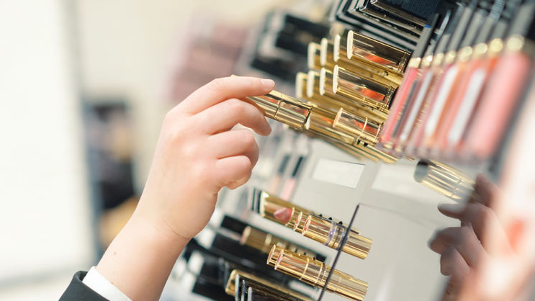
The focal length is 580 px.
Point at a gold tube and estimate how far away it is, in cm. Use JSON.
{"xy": [318, 274], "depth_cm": 40.8}
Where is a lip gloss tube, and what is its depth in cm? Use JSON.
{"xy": [410, 78], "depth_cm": 36.3}
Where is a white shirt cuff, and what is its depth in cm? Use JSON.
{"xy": [113, 294], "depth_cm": 44.5}
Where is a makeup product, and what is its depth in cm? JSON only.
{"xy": [510, 75], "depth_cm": 27.3}
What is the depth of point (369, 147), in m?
0.406
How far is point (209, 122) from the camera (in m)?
0.421
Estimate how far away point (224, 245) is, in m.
0.513
